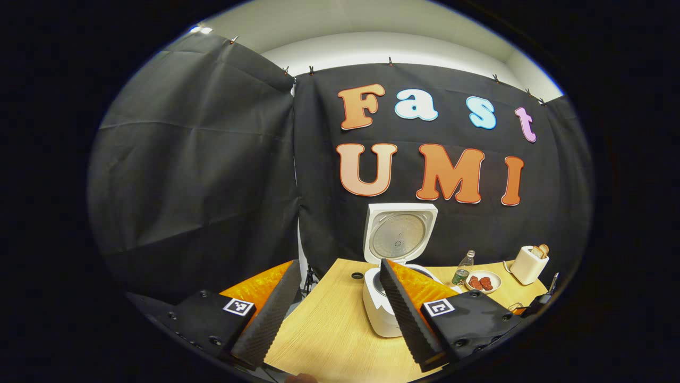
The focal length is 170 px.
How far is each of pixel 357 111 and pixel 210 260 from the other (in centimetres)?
107.7

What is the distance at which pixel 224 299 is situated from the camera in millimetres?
62

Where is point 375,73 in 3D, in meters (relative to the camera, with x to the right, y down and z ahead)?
(0.213, -0.819, 0.759)

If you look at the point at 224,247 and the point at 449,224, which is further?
the point at 449,224

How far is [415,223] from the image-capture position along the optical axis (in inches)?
19.39

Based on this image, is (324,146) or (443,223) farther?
(324,146)

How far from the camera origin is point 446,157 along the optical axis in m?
0.70

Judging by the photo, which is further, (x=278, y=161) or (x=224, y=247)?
(x=278, y=161)

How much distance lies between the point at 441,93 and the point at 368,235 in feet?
3.00

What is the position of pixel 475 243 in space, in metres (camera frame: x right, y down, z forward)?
(0.755, 0.316, 0.681)

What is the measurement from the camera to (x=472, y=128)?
0.62 metres

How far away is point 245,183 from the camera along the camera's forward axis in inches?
26.35

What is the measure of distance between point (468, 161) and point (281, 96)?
3.656 ft

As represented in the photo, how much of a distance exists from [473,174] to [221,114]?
1191 mm

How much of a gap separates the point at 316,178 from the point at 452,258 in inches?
37.50

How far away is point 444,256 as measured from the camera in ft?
2.48

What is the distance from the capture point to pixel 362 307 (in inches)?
18.78

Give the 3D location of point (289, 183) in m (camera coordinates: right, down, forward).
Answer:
(-0.296, -0.070, 0.963)

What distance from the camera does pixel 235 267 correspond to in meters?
0.59

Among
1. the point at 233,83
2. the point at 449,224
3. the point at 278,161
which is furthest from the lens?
the point at 278,161

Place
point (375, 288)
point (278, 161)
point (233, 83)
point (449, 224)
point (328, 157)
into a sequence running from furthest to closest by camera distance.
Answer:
1. point (328, 157)
2. point (278, 161)
3. point (449, 224)
4. point (233, 83)
5. point (375, 288)

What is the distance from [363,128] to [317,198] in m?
0.52

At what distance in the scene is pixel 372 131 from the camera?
82.0cm
